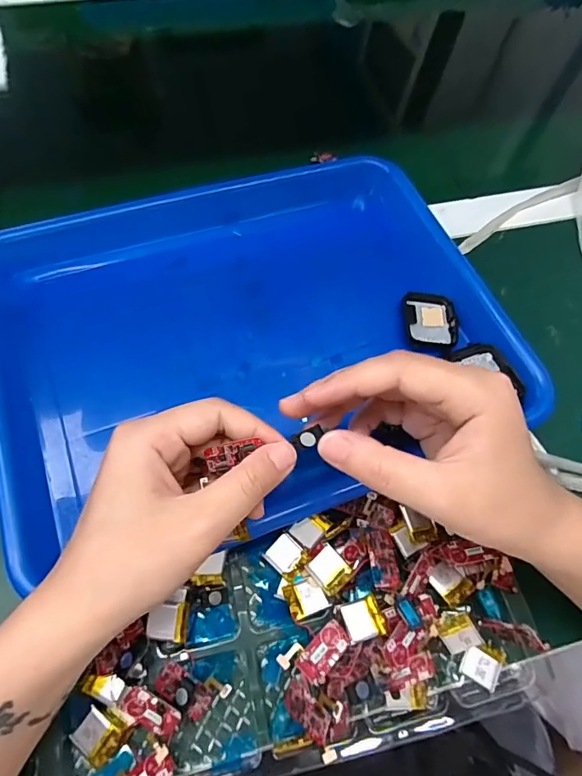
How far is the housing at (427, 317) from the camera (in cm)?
33.4
